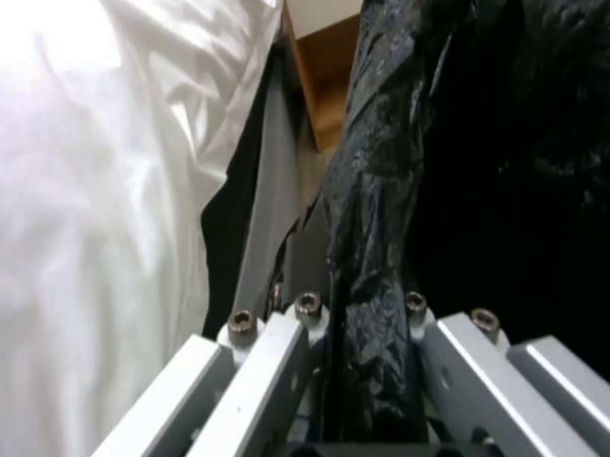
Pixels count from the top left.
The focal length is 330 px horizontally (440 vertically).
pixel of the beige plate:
no beige plate in view
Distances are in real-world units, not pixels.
distance between point (66, 401) and point (108, 319):
4.1 cm
crinkled black bag (x, y):
(374, 363)
